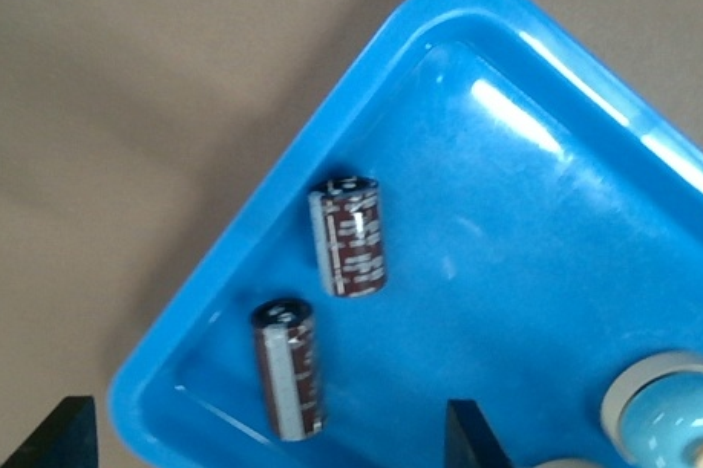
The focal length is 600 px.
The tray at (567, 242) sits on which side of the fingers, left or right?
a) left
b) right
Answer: b)
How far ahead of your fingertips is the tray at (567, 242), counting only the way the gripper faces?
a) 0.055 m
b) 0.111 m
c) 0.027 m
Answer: b)
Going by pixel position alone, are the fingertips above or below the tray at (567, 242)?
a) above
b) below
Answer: b)
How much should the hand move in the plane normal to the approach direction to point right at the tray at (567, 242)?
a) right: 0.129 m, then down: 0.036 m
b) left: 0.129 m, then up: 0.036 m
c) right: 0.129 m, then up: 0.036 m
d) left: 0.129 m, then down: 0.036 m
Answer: c)
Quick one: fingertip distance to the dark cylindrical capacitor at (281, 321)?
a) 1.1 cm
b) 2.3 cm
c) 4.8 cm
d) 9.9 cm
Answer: d)
